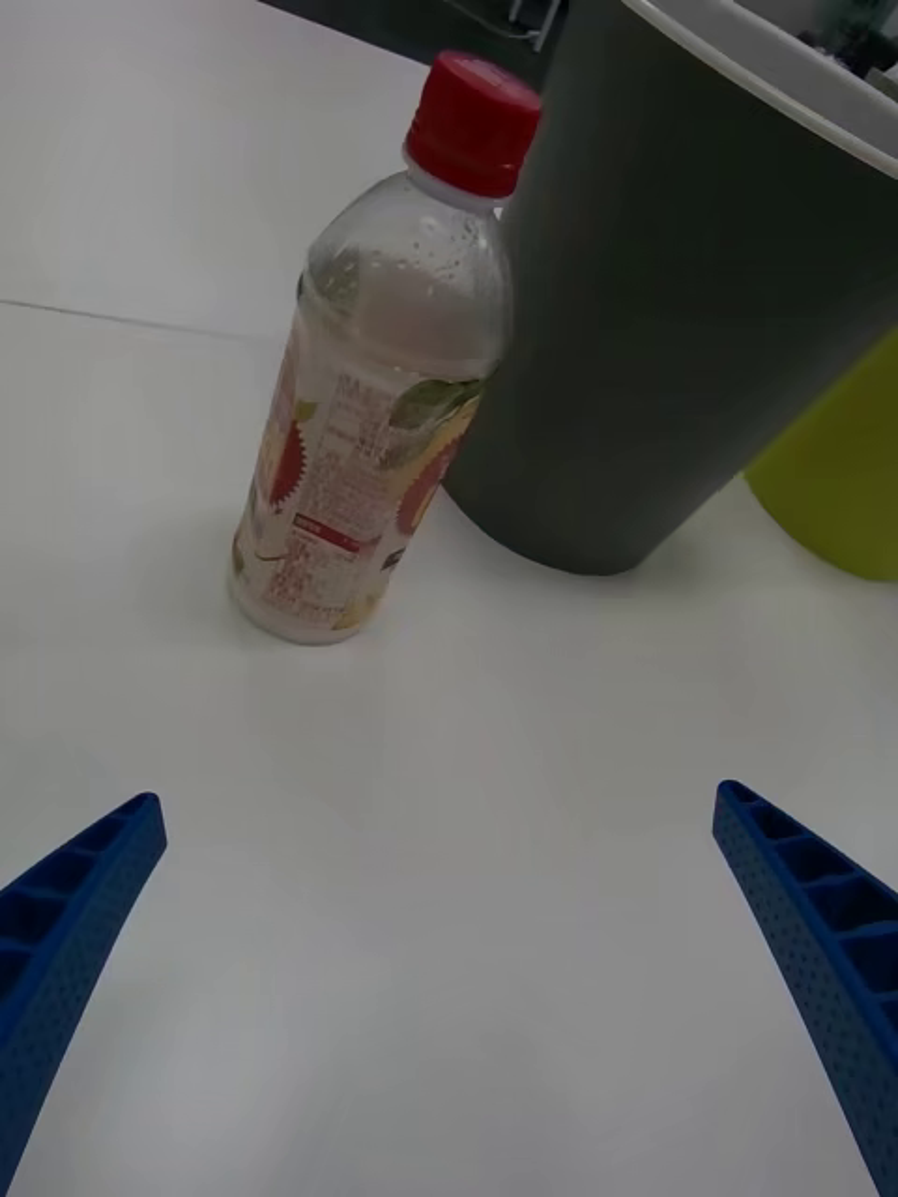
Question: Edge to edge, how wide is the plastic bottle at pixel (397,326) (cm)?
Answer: About 6.2 cm

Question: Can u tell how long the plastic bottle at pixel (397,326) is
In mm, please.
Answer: About 207 mm

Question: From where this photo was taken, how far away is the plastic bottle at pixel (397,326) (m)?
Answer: About 0.206 m

